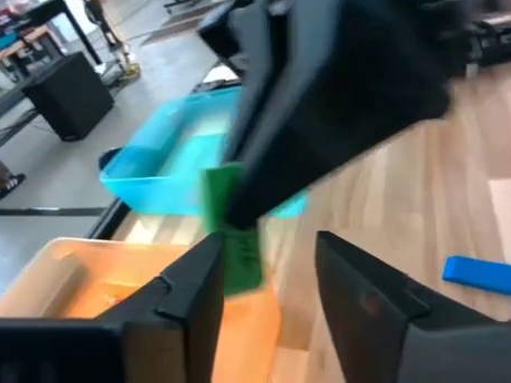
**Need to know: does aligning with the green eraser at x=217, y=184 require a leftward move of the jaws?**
Yes

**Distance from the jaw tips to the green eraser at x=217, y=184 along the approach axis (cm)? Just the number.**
1.1

